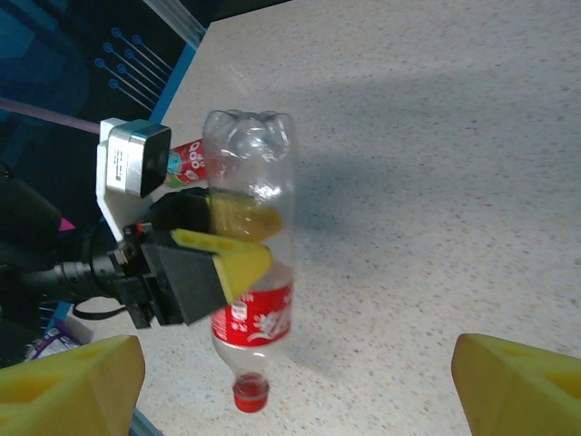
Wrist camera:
- Can you estimate how wide the red cap at [251, 386] actually is?
- 0.028 m
- Tell me how far into the scene the red cap at [251, 386] sits, measured from the camera.
- 0.284 m
